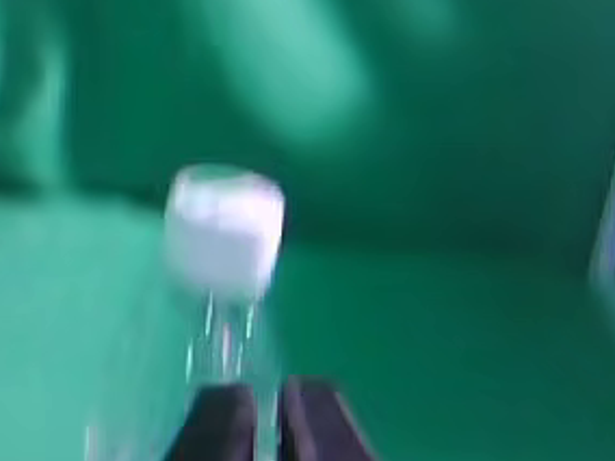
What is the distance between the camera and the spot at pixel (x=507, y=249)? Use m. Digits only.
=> 0.779
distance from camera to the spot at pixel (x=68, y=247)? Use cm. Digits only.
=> 73.2
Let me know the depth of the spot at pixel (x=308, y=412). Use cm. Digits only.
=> 10.7
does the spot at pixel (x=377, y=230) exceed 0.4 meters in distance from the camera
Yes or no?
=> Yes.
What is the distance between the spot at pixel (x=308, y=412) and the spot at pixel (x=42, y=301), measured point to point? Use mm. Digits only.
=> 564
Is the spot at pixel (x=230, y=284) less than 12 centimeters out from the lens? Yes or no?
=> No.
